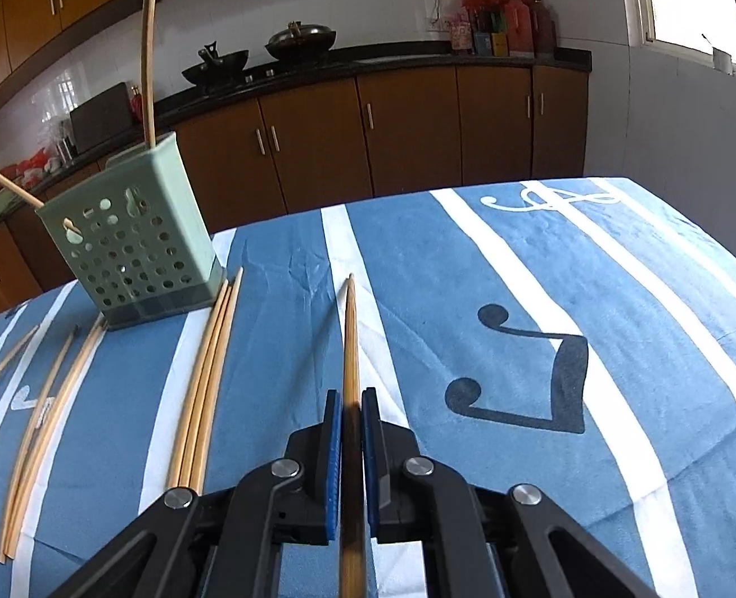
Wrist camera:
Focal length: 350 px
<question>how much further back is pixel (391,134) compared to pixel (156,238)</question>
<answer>Pixel (391,134) sits 108.2 cm further back.</answer>
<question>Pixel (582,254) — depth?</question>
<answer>Looks like 27.8 cm.</answer>
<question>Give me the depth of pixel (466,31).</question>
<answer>Around 139.7 cm.</answer>
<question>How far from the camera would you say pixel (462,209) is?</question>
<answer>36.0 cm or so.</answer>
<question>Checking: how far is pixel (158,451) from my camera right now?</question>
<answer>I'd estimate 17.1 cm.</answer>
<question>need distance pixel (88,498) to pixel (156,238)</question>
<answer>That's roughly 19.8 cm.</answer>
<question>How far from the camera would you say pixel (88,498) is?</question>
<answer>The camera is 14.0 cm from pixel (88,498).</answer>
